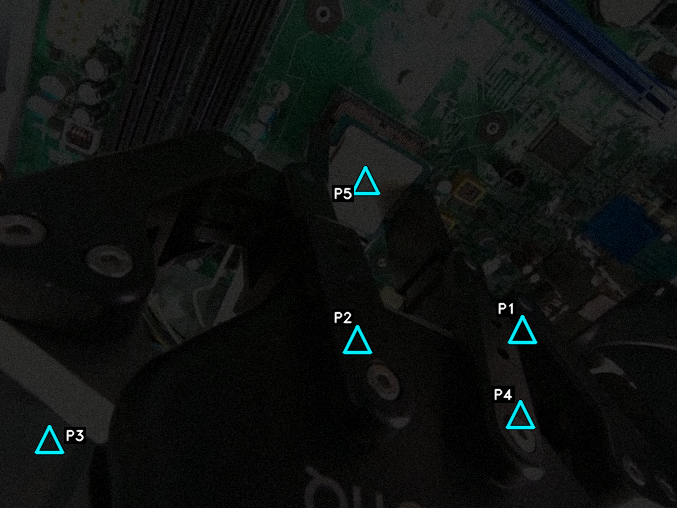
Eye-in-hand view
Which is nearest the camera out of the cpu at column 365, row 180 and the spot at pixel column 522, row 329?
That would be the spot at pixel column 522, row 329.
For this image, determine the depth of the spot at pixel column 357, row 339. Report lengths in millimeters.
Roughly 72 mm from the viewpoint.
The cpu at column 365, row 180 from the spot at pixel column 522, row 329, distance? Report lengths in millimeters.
It comes to 72 mm.
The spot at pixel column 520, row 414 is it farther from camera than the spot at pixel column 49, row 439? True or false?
false
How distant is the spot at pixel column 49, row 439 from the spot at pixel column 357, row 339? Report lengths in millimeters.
Close to 222 mm.
